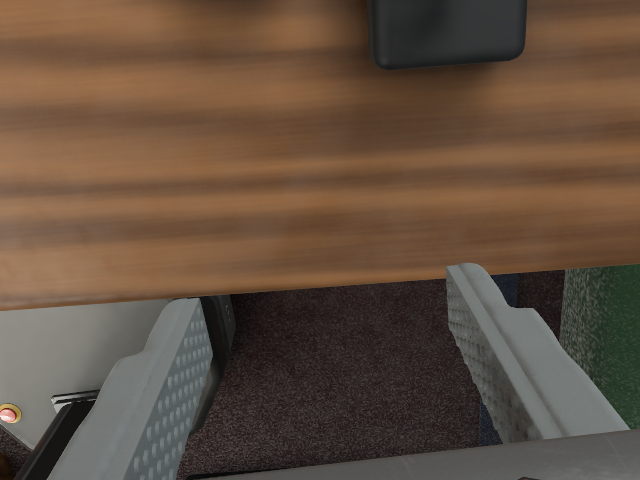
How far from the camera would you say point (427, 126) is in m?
0.42

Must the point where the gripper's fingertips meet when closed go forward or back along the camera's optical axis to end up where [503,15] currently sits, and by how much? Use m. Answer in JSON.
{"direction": "forward", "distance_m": 0.187}

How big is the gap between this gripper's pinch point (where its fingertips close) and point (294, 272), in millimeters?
303

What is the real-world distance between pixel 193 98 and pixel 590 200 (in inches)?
12.68

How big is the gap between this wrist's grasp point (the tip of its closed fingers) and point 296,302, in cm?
116.8

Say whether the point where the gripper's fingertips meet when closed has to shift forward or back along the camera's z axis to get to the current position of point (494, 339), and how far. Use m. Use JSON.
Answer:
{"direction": "back", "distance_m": 0.043}

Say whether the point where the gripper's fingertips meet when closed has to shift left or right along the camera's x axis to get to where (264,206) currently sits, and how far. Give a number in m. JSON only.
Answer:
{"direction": "left", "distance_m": 0.046}

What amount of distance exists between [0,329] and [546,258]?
1.01 meters

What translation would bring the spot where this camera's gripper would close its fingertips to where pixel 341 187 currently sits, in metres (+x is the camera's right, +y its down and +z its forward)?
(0.015, -0.063, 0.277)

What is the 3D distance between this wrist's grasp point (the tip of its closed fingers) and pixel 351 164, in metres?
0.28

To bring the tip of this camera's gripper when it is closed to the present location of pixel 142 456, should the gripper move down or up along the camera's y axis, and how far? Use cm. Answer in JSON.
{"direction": "down", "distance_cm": 2.0}

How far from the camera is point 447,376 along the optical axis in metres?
1.40

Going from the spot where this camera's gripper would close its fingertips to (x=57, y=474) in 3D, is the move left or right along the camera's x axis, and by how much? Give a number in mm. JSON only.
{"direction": "left", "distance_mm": 48}

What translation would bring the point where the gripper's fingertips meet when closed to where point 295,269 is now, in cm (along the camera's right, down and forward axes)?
(-2.2, 0.4, 30.1)

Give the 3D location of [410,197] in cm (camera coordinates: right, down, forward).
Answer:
(7.2, -3.4, 44.3)

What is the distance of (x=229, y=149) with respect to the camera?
16.83 inches

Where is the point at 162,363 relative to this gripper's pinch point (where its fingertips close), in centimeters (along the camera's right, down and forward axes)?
(-3.8, 0.8, -3.4)

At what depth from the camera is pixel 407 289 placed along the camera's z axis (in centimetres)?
131.4

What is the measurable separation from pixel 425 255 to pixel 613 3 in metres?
0.23

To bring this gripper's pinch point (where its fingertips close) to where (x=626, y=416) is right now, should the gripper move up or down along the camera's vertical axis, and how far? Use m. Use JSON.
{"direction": "down", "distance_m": 0.280}
